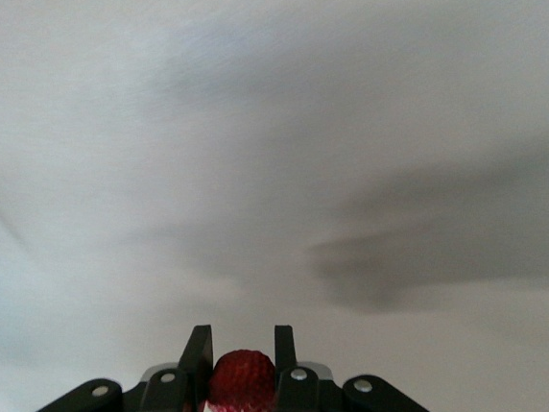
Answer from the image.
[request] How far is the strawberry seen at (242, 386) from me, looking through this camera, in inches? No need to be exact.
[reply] Maybe 5 inches.
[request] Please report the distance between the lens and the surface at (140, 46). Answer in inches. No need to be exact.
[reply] Looks like 7 inches.
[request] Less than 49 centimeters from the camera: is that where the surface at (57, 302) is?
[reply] yes
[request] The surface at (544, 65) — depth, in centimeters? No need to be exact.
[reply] It's 12 centimeters away.
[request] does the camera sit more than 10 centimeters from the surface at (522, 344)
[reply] yes
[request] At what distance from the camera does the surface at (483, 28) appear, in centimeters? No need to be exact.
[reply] The camera is 13 centimeters from the surface at (483, 28).
